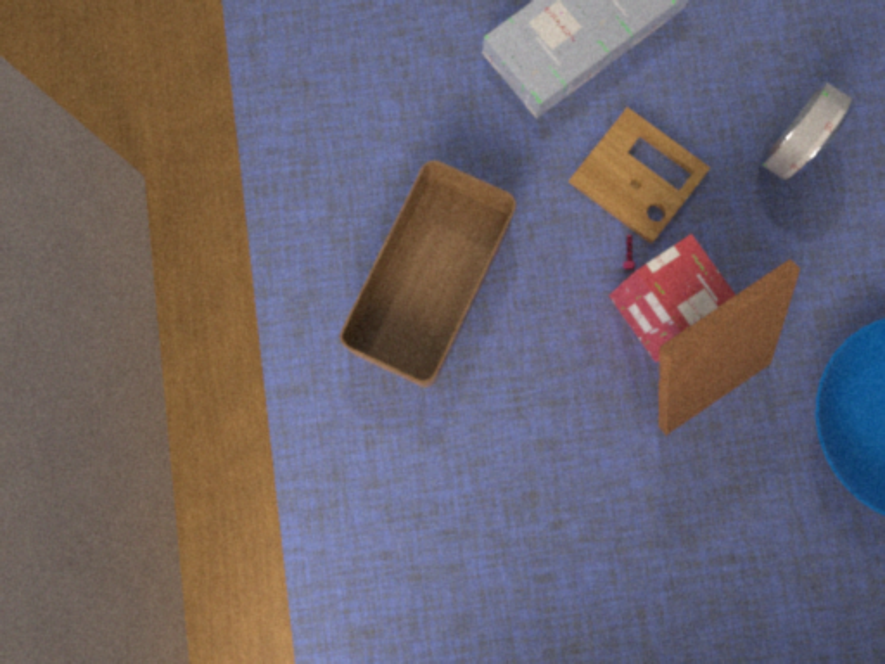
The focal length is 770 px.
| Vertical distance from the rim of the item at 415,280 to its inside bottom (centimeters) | 5.4 |
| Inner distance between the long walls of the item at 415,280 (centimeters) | 8.6 |
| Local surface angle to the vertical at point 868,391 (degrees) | 89 |
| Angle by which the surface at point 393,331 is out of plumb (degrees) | 90 |
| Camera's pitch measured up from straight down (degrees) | 8 |
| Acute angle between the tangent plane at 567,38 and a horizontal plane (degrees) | 0 |
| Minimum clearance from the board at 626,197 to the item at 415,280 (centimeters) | 6.5 |
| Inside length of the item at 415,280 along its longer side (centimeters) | 18.0 |
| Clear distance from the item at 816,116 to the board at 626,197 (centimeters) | 4.3 |
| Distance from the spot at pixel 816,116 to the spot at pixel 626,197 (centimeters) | 17.0 |
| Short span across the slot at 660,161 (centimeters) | 2.4 |
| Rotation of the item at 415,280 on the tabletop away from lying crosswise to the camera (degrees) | 65 |
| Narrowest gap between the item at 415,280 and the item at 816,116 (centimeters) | 23.0 |
